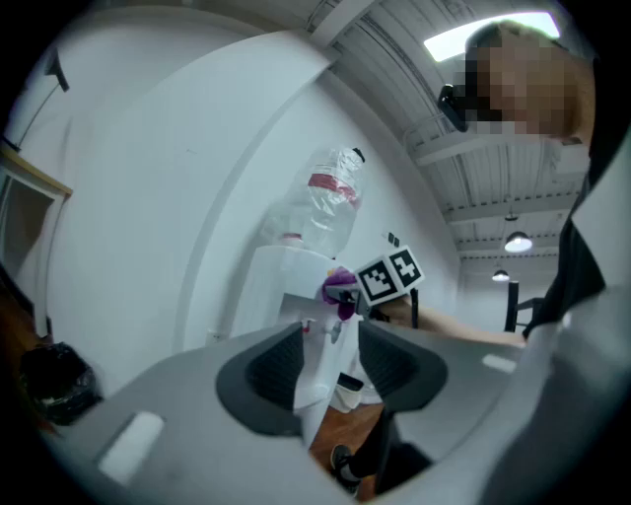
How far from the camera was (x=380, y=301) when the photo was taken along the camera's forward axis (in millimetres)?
209

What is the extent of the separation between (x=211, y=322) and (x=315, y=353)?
51.3 cm

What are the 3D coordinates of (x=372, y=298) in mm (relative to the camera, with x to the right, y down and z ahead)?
(79, 72, 218)

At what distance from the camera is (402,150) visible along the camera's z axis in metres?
1.54

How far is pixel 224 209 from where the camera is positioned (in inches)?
23.63

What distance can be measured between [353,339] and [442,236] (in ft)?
9.47

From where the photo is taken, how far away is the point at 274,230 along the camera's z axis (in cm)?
46.4

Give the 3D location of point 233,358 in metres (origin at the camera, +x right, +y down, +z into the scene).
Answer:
(-0.043, 0.052, 0.057)

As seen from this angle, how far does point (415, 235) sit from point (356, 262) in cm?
119.9

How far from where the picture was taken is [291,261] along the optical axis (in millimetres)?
316

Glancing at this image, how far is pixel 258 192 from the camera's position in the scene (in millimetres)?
690

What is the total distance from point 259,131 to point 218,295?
716 millimetres

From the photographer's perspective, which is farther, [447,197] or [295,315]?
[447,197]

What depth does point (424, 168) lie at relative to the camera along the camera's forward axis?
195.0 cm

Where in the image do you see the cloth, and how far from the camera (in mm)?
(344,309), 309 mm

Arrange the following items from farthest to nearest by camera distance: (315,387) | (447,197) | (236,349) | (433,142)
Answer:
1. (447,197)
2. (433,142)
3. (315,387)
4. (236,349)

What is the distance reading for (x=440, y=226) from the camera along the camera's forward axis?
248.5 centimetres

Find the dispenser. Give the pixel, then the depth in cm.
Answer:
(287, 287), 30.9 cm

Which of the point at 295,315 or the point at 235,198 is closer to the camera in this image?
the point at 295,315
